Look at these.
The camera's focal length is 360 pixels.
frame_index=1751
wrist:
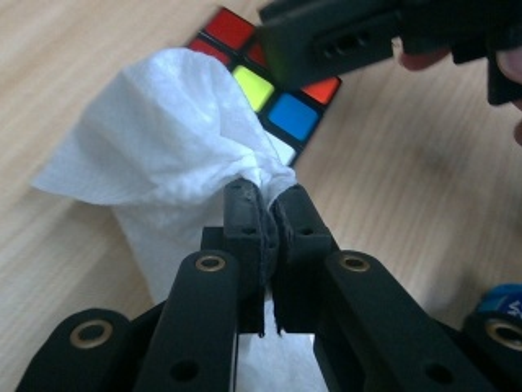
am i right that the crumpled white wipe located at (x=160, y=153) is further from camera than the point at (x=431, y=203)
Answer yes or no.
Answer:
No
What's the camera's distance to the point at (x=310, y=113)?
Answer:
I'd estimate 127 mm.
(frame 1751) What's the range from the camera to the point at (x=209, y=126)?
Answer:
Roughly 86 mm from the viewpoint.
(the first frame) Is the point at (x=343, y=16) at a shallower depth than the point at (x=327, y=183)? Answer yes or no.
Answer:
Yes
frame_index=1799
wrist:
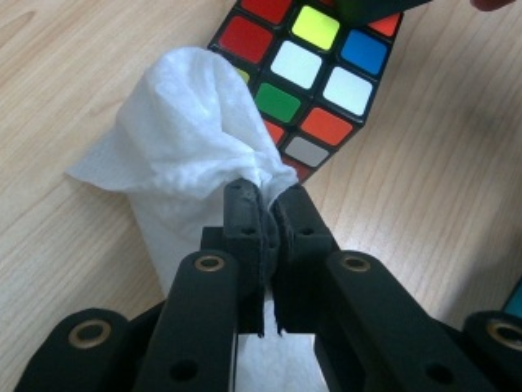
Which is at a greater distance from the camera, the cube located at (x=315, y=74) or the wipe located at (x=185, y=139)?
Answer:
The cube, by depth.
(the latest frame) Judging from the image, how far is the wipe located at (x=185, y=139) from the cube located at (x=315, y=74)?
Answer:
About 57 mm.
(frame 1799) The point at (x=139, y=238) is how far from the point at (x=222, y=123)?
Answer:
Estimated: 73 mm.
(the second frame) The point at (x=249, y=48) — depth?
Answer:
Approximately 113 mm.
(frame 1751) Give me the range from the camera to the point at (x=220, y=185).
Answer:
Roughly 88 mm from the viewpoint.
